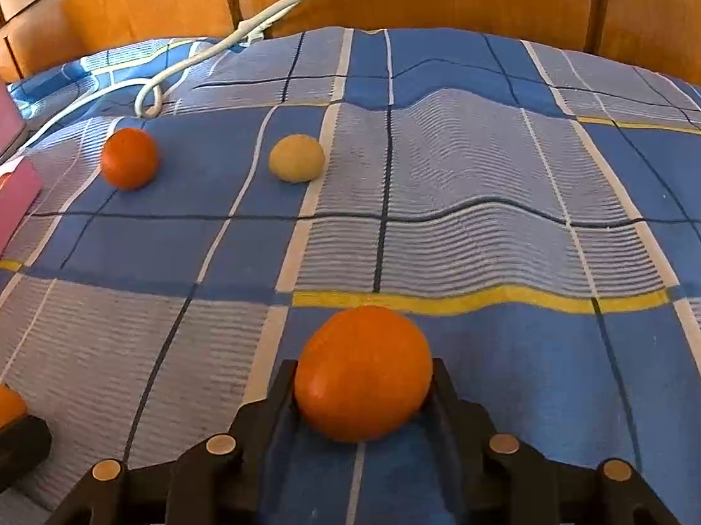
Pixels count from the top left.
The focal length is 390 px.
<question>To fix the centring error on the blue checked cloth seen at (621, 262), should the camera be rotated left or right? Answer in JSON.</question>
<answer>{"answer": "right"}</answer>
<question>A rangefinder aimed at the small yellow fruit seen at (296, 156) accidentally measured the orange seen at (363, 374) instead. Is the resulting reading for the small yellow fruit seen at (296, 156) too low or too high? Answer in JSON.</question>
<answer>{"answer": "too low"}</answer>
